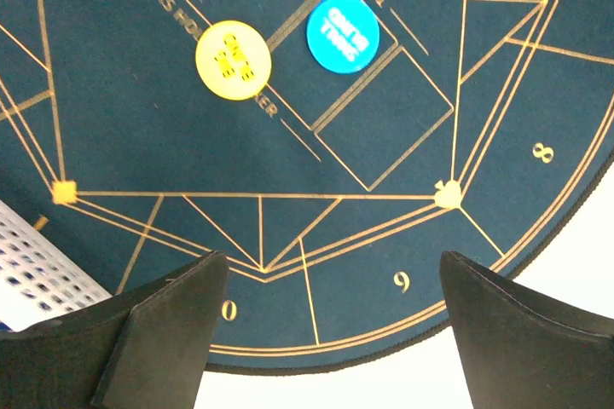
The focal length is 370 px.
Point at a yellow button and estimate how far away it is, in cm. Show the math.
Position in the image: (231, 51)
Opposite edges: (205, 31), (262, 89)
Span in the image = √((262 − 205)² + (89 − 31)²) = 81 px
Actual span ≈ 5.4 cm
Depth = focal length × actual span ÷ span in the image = 370 × 5.4 ÷ 81 = 24.7 cm
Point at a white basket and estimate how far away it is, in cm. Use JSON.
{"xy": [33, 285], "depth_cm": 23.8}
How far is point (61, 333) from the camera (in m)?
0.063
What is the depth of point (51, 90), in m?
0.253
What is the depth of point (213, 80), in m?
0.255
